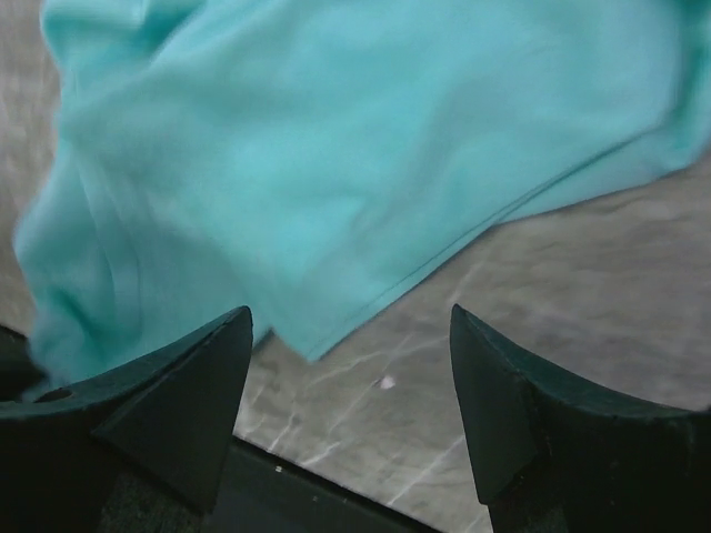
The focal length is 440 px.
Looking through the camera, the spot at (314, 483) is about 9.9 in away.
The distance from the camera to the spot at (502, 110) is 7.0 in.
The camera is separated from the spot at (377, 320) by 8.5 in.
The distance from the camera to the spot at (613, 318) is 7.2 in.
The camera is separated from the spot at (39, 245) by 9.9 in.
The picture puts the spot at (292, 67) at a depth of 7.6 in.
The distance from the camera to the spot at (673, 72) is 6.1 in.
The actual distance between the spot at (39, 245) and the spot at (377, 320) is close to 7.9 in.
